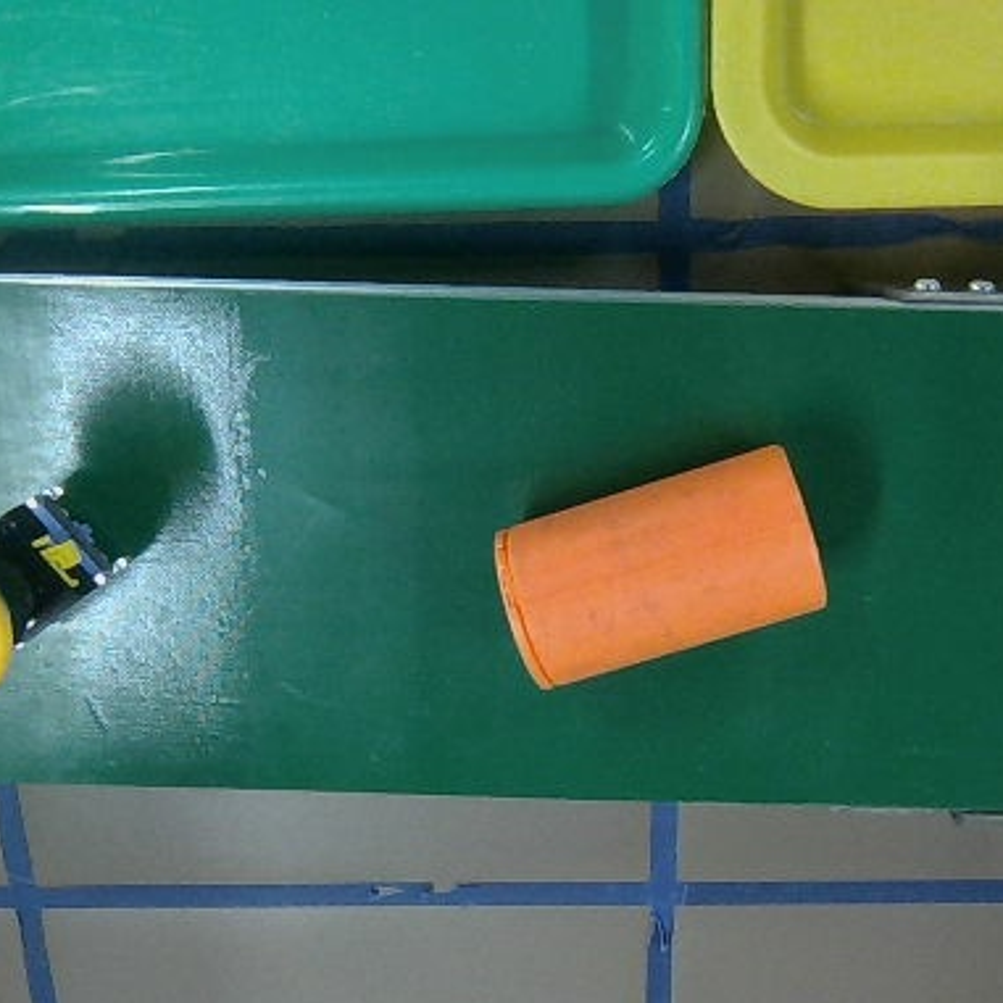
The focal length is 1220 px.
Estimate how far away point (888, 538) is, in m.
0.349
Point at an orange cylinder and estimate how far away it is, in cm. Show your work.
Location: (691, 559)
Opposite edges: (506, 614), (809, 523)
Apparent size = √((809 − 506)² + (614 − 523)²) = 316 px
Actual size ≈ 8.3 cm
Distance from the camera = focal length × actual size ÷ apparent size = 1220 × 8.3 ÷ 316 = 32.0 cm
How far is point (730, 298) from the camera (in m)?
0.332
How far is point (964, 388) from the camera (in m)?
0.334
